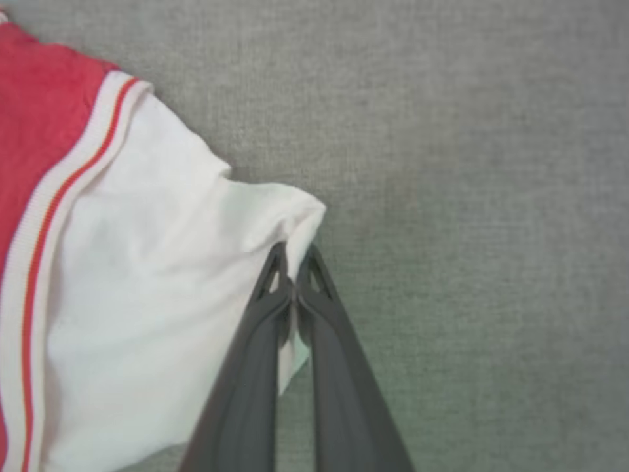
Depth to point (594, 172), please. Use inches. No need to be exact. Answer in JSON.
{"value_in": 5}

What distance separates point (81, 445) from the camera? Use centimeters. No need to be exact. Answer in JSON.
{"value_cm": 11}

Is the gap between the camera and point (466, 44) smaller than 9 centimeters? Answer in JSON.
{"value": false}

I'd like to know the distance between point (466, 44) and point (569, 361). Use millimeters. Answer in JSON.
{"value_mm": 119}

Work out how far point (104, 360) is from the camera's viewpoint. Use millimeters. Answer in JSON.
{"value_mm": 106}

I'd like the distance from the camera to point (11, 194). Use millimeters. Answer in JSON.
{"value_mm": 105}

